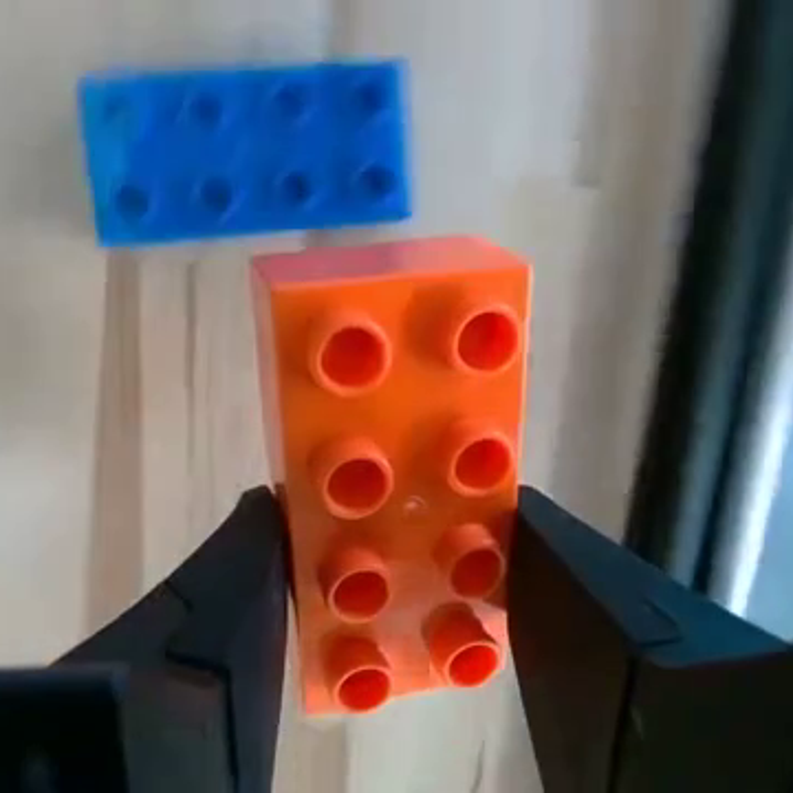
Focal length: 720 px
To grasp the small blue studded plastic brick at pixel (230, 150), the gripper must open about 0.031 m.
The real-world length of the small blue studded plastic brick at pixel (230, 150) comes to approximately 0.063 m.
Between the orange-red block at pixel (390, 320) and the small blue studded plastic brick at pixel (230, 150), the distance is 0.078 m.
The distance between the lens and the small blue studded plastic brick at pixel (230, 150) is 0.143 m.
